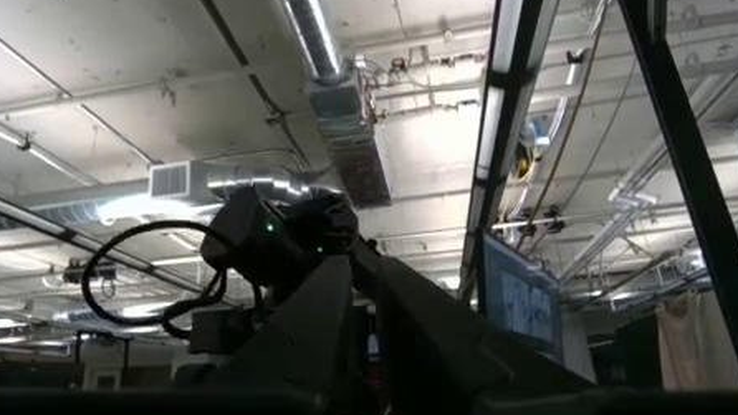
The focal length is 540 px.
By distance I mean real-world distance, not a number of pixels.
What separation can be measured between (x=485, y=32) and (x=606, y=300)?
3162 mm

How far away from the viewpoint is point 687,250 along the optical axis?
4.648 m

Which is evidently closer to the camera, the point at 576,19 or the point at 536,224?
the point at 576,19

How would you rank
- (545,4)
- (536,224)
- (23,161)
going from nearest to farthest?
1. (545,4)
2. (23,161)
3. (536,224)

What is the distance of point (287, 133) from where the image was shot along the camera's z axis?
311.3 centimetres

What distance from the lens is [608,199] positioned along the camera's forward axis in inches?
162.34

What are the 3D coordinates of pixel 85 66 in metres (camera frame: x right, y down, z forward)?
(-1.376, -0.681, 2.439)

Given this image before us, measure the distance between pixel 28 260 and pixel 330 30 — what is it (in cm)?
378.2

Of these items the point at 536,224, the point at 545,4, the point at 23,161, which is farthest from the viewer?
the point at 536,224

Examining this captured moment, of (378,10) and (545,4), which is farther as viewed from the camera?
(378,10)

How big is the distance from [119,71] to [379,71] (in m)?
1.279

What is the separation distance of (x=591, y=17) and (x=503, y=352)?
9.051ft

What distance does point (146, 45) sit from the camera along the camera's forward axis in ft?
7.770

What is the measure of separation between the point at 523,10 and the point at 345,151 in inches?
50.15

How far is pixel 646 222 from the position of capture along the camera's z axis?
14.157 ft

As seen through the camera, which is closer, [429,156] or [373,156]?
[373,156]

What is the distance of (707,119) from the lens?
11.282 ft

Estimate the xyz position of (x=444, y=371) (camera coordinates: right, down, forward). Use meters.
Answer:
(0.009, 0.020, 0.066)

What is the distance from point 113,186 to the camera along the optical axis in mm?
3321

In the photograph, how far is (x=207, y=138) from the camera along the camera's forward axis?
121.13 inches

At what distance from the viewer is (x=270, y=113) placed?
2.931 meters

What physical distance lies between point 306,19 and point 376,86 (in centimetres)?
81.5

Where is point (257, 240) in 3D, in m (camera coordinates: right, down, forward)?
(-0.088, 0.026, 0.416)
